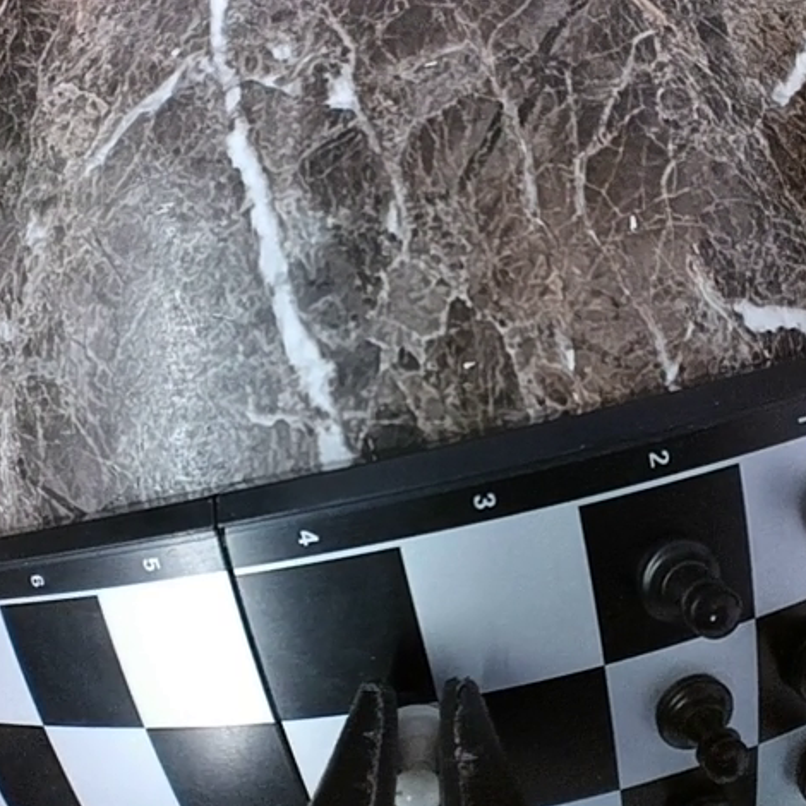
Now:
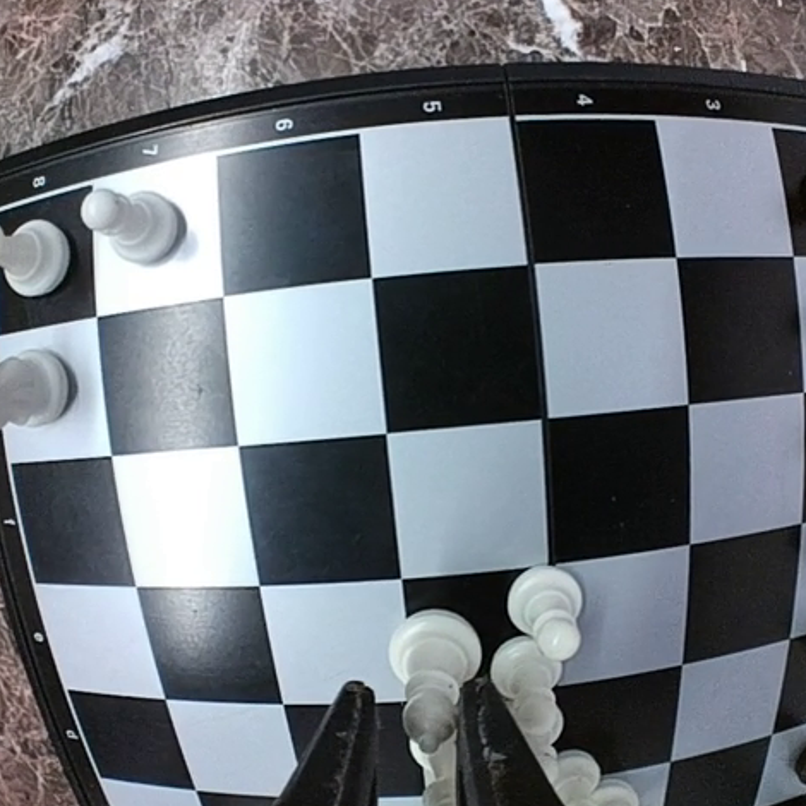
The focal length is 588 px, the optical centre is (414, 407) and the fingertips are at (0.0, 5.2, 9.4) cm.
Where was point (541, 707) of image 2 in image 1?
out of view
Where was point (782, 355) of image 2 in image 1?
[591, 764]
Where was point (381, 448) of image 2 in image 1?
out of view
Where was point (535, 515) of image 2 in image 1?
out of view
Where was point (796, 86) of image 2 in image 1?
[624, 425]
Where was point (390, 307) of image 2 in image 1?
[171, 754]
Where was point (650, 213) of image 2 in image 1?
[402, 661]
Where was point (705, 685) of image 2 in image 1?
out of view
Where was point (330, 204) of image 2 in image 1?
[94, 663]
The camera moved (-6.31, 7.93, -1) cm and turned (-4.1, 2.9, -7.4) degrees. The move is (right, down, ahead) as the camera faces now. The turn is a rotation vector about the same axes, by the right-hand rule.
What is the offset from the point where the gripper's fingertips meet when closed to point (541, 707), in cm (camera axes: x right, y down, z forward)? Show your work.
In image 1: out of view, so can't triangulate
Estimated depth ≈ 11.1 cm
Right of the camera ≈ 2.7 cm
Down from the camera ≈ 6.3 cm
From the fingertips = (right, down, depth) - fingertips = (2.7, 6.3, 11.1) - (0.0, 5.2, 9.4) = (2.7, 1.1, 1.7) cm
Is that point where the fingertips would close? maybe
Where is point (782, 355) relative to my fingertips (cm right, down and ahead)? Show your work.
In image 1: (591, 764)
Lens distortion: too large to triangulate
Estimated depth ≈ 11.5 cm
Right of the camera ≈ 8.3 cm
Down from the camera ≈ -1.2 cm
From the fingertips = (right, down, depth) - fingertips = (8.3, -1.2, 11.5) - (0.0, 5.2, 9.4) = (8.3, -6.4, 2.1) cm
Is that point where the fingertips would close? no
